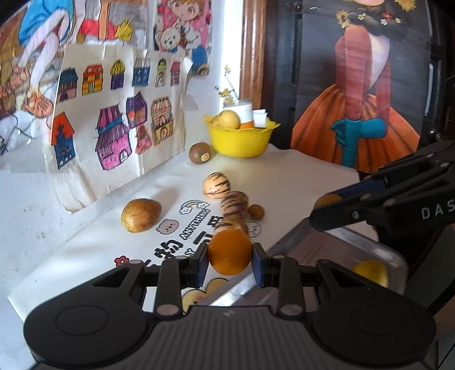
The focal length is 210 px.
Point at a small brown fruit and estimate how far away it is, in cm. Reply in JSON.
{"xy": [141, 213], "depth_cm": 29.5}
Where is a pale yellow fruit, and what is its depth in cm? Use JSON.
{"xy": [228, 118], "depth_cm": 49.5}
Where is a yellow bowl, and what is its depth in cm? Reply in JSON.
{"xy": [245, 143], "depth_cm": 54.1}
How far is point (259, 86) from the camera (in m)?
0.610
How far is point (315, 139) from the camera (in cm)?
83.4
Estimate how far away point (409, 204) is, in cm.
7.3
